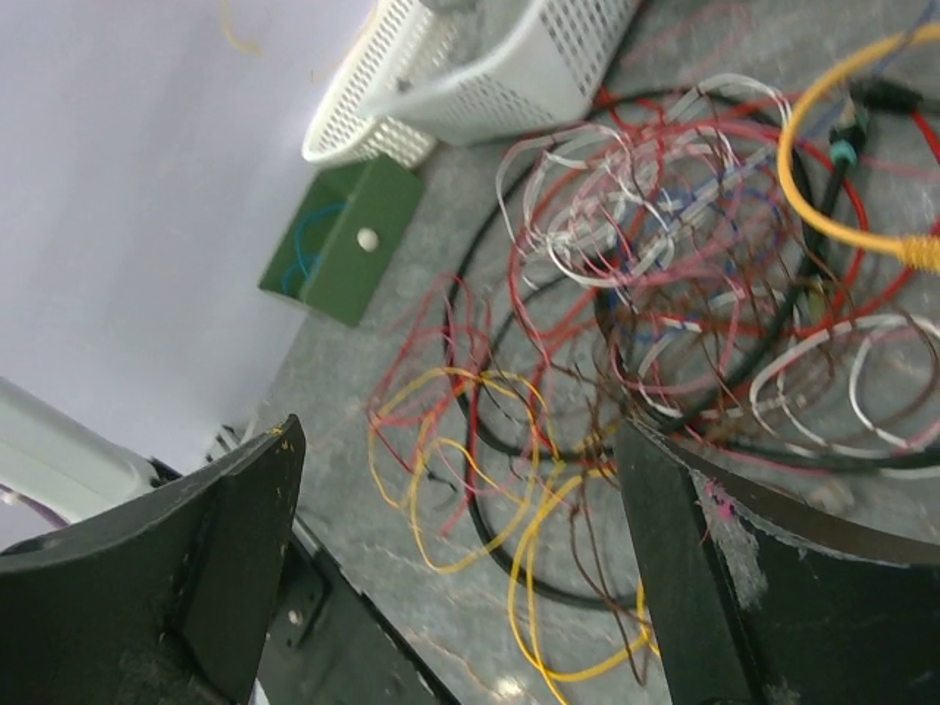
(1) Sideways move to line up with the basket @ column 536, row 81, please. Use cm.
Solution: Right: 5.6 cm
(2) Forward gap along the gripper's axis between gripper tips and the basket @ column 536, row 81? Use cm.
Solution: 34.8 cm
